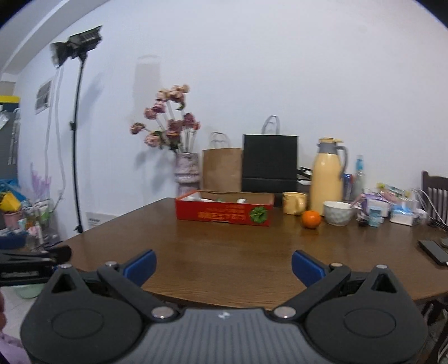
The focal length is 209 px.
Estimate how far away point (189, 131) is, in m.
1.036
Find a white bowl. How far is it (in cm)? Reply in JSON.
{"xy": [337, 213], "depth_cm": 62.8}
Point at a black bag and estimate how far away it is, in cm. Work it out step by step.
Location: (270, 162)
Edges: (241, 160), (297, 161)
Apparent span = √((297 − 241)² + (161 − 160)²) = 56 px
Actual span ≈ 25.9 cm
Distance from the camera = focal length × actual span ÷ apparent span = 209 × 25.9 ÷ 56 = 96.7 cm
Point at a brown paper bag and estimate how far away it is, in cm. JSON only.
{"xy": [222, 169], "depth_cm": 101.5}
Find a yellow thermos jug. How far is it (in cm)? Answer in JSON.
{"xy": [327, 174], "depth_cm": 74.0}
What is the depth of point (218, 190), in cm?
102.9
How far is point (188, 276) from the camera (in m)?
0.368
